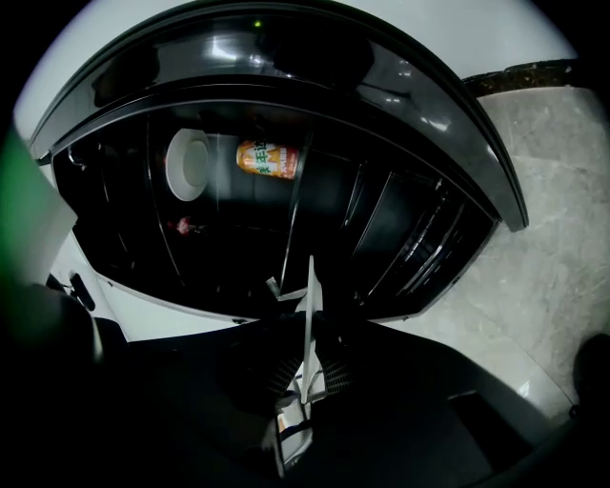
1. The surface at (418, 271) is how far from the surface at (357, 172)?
Roughly 315 mm
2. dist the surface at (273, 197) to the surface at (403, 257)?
Roughly 441 mm
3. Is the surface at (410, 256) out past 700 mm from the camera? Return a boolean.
False
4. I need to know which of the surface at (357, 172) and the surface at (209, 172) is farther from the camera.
The surface at (357, 172)
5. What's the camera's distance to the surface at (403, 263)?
Roughly 422 mm
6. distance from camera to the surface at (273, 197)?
Roughly 378 mm
